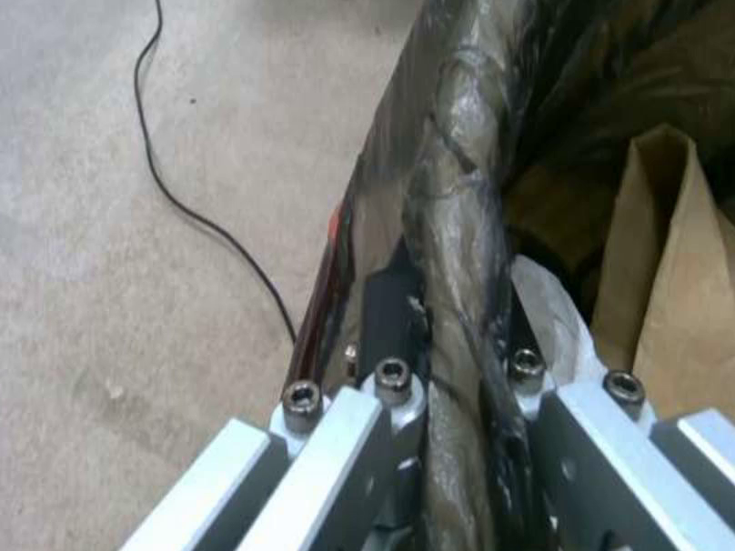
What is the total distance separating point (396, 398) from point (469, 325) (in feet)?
0.069

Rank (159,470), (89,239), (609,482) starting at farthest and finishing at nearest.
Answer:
(89,239), (159,470), (609,482)

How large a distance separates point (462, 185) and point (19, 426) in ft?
2.216

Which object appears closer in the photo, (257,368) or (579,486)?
(579,486)

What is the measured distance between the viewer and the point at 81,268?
2.197 feet

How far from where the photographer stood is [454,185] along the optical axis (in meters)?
0.112

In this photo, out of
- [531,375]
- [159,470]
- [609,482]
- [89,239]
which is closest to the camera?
[609,482]

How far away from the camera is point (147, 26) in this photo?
3.044 ft

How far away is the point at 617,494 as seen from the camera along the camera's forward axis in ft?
0.247

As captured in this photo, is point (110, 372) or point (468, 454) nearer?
point (468, 454)

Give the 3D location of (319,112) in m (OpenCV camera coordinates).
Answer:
(-0.072, -0.192, 0.703)

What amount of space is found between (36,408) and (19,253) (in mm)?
239

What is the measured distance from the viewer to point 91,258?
0.675 meters

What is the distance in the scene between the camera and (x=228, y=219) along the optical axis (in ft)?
2.129

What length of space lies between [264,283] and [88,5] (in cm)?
81.5

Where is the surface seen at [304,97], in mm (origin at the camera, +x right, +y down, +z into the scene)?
(-100, -215, 725)

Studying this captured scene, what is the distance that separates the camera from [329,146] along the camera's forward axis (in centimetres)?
66.6

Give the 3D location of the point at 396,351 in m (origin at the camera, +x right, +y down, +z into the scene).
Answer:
(0.007, 0.014, 0.108)

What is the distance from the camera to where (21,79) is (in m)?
0.942

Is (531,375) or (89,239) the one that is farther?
(89,239)

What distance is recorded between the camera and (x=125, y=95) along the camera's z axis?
0.838m

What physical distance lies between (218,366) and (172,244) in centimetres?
18.5
